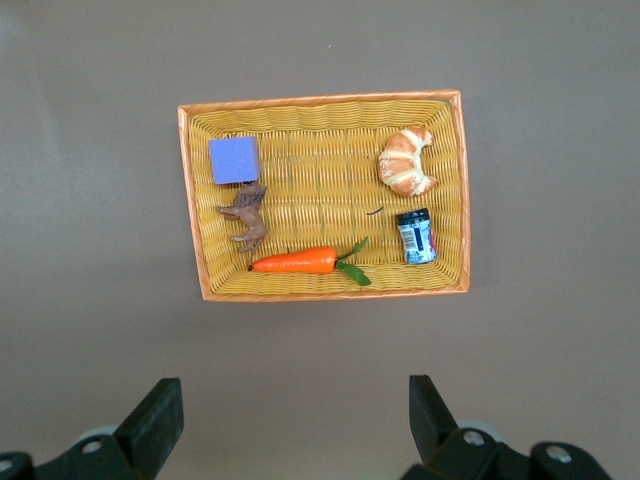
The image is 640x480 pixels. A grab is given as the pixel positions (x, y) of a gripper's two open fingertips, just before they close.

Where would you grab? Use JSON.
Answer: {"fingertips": [[394, 239], [435, 230]]}

